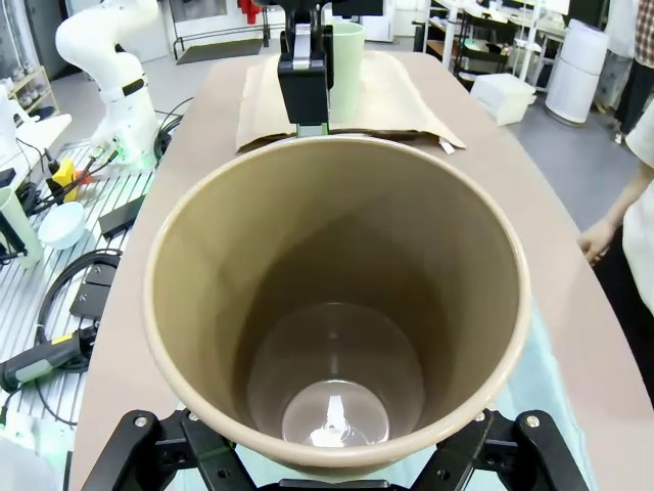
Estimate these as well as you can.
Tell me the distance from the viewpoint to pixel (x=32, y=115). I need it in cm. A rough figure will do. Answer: 229 cm
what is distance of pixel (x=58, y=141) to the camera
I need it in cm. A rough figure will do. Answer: 234 cm
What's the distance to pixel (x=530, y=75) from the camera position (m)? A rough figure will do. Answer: 2.69 m
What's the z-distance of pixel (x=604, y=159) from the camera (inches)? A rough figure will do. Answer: 86 in
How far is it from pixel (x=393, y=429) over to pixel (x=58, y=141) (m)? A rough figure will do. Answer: 3.29 m
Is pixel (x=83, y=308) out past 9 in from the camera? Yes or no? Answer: yes
